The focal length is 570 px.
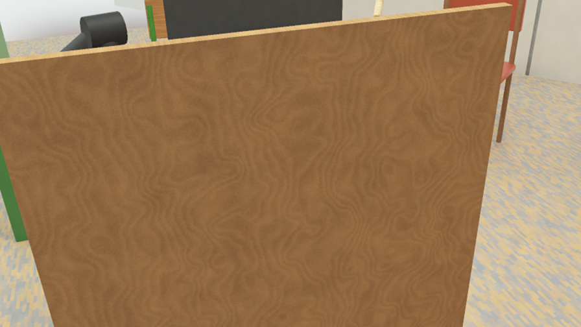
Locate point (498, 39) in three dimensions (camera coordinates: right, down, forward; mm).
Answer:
(311, -184, 856)

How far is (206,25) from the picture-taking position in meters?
1.60

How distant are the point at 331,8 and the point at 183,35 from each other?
44.3 cm

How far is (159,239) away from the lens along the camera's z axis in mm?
827

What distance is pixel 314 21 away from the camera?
4.935ft

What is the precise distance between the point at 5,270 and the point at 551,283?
2.15m

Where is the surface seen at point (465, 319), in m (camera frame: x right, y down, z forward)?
(0.619, 0.550, 2.028)

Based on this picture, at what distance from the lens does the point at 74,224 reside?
77.5 cm

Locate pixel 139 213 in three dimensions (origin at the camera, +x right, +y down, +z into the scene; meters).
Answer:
(-0.209, 0.069, 0.798)

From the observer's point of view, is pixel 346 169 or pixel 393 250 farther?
pixel 393 250

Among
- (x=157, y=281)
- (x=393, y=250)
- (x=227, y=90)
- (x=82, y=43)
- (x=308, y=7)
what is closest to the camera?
(x=227, y=90)

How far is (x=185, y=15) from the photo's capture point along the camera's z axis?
161.0 cm

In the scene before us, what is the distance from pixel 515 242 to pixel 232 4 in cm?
159.0

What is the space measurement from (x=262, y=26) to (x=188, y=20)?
0.730 ft

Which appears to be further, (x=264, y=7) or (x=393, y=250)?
(x=264, y=7)

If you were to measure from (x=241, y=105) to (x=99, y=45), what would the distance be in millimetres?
741

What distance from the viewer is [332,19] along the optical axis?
148.8 cm

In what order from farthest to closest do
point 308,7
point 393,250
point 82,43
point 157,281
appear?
point 308,7 > point 82,43 > point 393,250 > point 157,281

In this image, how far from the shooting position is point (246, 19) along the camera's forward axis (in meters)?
1.56

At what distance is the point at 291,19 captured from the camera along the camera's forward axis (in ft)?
4.99

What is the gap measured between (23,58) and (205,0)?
96.0cm

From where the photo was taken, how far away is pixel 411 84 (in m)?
0.84
